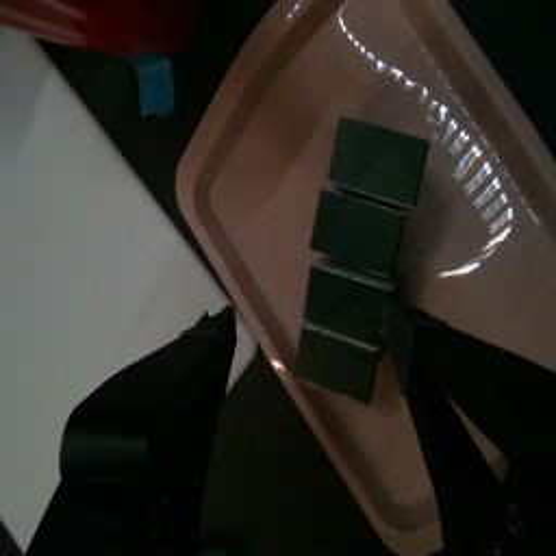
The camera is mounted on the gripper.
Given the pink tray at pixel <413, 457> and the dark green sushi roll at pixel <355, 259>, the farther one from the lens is the pink tray.
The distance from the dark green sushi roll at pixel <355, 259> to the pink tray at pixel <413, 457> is 10 centimeters.
